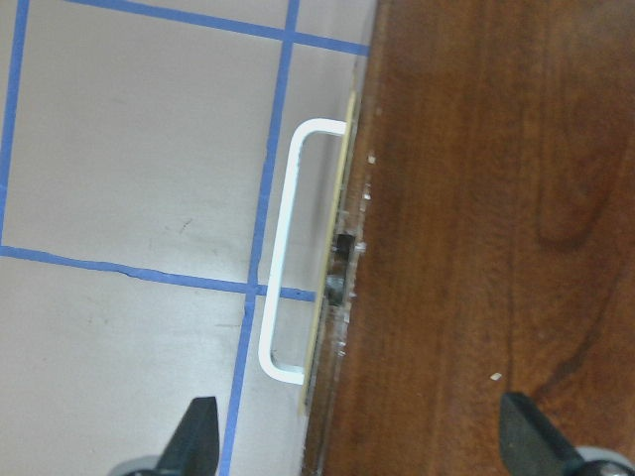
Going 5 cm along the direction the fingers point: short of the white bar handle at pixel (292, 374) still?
yep
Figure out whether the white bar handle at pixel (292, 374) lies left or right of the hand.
left
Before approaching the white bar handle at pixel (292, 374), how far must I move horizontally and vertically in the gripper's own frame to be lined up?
left 3.1 cm and down 4.2 cm
